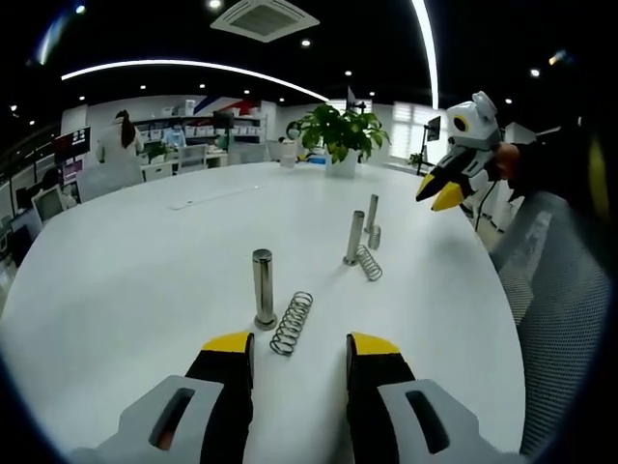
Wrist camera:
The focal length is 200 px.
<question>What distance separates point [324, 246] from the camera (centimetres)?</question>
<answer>25.2 cm</answer>
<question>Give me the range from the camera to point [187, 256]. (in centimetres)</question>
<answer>20.9 cm</answer>
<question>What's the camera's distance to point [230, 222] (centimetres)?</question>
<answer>30.6 cm</answer>
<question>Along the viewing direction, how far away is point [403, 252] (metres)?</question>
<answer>0.250 m</answer>
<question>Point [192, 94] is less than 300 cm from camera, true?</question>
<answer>Nope</answer>
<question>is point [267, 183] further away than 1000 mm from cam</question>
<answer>Nope</answer>
